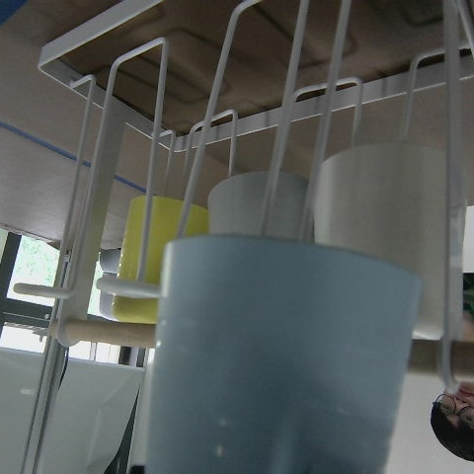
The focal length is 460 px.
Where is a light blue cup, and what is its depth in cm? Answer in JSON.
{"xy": [283, 335], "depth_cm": 10.1}
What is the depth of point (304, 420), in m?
0.099
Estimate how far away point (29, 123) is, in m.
0.396
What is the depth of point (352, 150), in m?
0.216
